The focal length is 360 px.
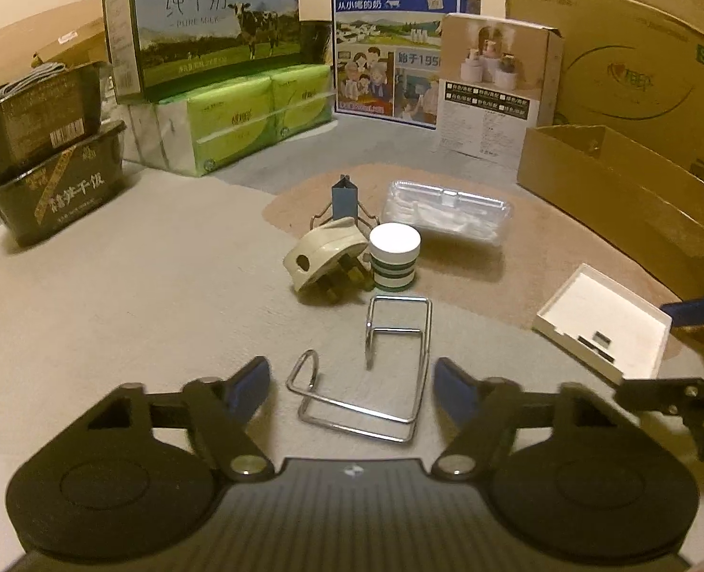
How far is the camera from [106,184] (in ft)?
1.093

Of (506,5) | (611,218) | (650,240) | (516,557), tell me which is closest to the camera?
(516,557)

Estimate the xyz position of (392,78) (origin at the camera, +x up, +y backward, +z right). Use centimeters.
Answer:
(31.8, -47.6, 6.2)

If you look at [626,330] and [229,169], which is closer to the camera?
[626,330]

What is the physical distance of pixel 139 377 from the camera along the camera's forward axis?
6.55 inches

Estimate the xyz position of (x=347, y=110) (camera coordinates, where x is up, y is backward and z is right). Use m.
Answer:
(0.299, -0.553, -0.007)

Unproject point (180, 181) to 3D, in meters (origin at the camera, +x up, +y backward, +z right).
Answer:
(0.119, -0.361, -0.197)

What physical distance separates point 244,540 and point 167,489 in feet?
0.059

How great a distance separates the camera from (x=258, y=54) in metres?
0.410

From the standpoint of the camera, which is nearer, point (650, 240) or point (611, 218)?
point (650, 240)

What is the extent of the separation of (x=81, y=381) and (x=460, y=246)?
27.5 centimetres

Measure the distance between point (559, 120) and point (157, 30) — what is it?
21.57 inches

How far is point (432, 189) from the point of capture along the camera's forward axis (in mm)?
216

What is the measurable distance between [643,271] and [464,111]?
0.277m

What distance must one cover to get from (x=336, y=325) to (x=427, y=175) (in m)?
0.228

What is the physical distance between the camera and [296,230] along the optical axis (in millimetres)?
273

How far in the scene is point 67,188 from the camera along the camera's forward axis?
0.932 ft

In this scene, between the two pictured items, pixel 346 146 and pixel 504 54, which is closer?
pixel 504 54

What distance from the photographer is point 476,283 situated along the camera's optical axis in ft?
0.737

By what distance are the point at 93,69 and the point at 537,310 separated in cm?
48.0

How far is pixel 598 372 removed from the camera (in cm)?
16.4

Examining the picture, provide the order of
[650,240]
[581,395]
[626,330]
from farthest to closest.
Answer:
[650,240]
[626,330]
[581,395]

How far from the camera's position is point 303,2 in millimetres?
459
